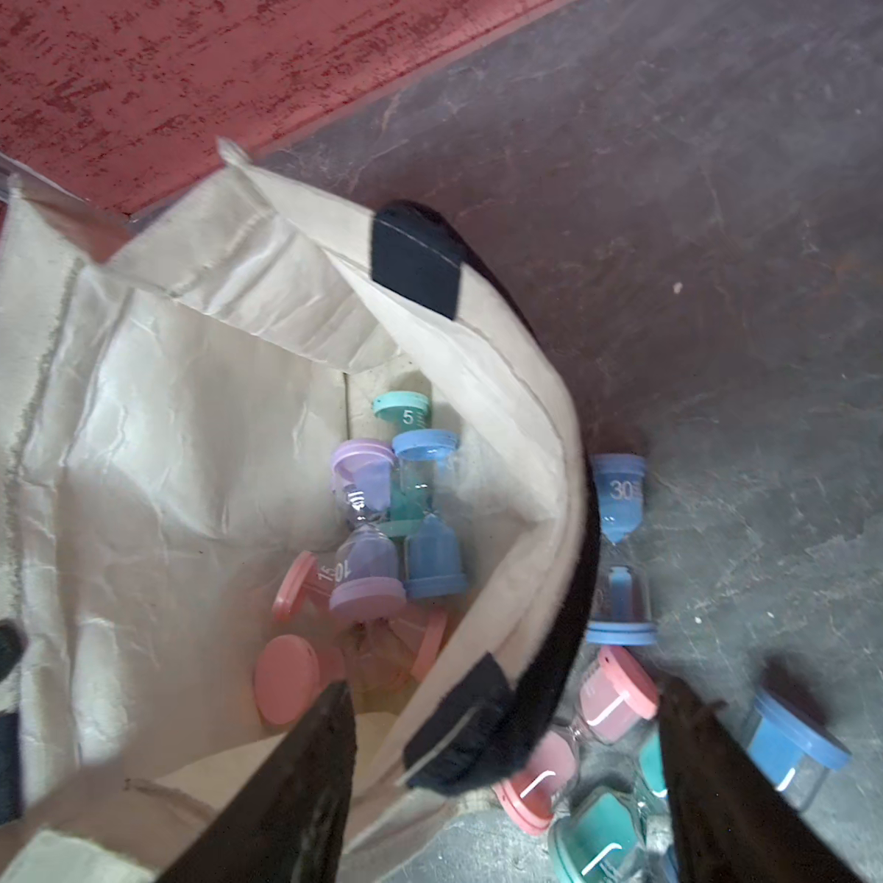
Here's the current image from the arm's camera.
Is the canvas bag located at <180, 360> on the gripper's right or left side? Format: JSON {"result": "left"}
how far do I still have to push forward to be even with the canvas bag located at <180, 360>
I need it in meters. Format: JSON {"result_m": 0.205}
